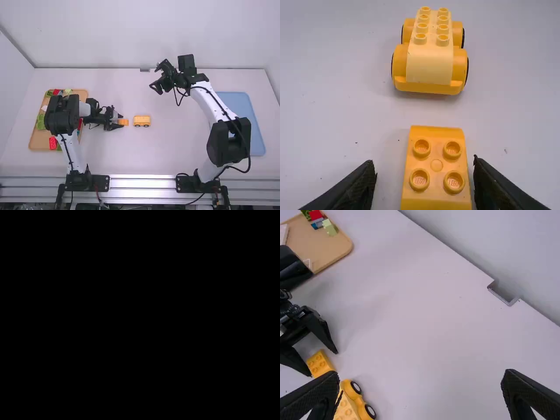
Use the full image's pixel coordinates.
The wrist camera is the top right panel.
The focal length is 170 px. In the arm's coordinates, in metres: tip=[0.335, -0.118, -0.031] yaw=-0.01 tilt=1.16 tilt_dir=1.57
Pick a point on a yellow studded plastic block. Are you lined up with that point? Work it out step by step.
Yellow studded plastic block: at (436, 165)
Spot straight below the gripper: (424, 168)
Offset right in the picture ≈ 0.006 m
Offset up in the picture ≈ -0.003 m
Picture right, in the arm's axes = (cos(yaw), sin(yaw)) = (cos(-0.01), sin(-0.01)) = (1.000, -0.010)
Picture up, in the arm's axes = (-sin(yaw), cos(yaw)) = (0.010, 1.000)
Move = offset right × picture right + offset up × picture up = 0.006 × (1.000, -0.010) + (-0.003) × (0.010, 1.000) = (0.006, -0.003) m
Target = tip + move = (0.335, -0.118) + (0.006, -0.003) = (0.341, -0.121) m
Length of the move = √(0.006² + (-0.003)²) = 0.007 m
Lined up (within 0.02 m)? 0.007 < 0.02, so yes
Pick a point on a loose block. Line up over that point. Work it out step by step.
Loose block: at (436, 188)
Spot straight below the gripper: (424, 168)
Offset right in the picture ≈ 0.005 m
Offset up in the picture ≈ -0.013 m
Picture right, in the arm's axes = (cos(yaw), sin(yaw)) = (cos(-0.01), sin(-0.01)) = (1.000, -0.010)
Picture up, in the arm's axes = (-sin(yaw), cos(yaw)) = (0.010, 1.000)
Move = offset right × picture right + offset up × picture up = 0.005 × (1.000, -0.010) + (-0.013) × (0.010, 1.000) = (0.005, -0.013) m
Target = tip + move = (0.335, -0.118) + (0.005, -0.013) = (0.340, -0.131) m
Length of the move = √(0.005² + (-0.013)²) = 0.014 m
Lined up already (within 0.02 m)? 0.014 < 0.02, so yes
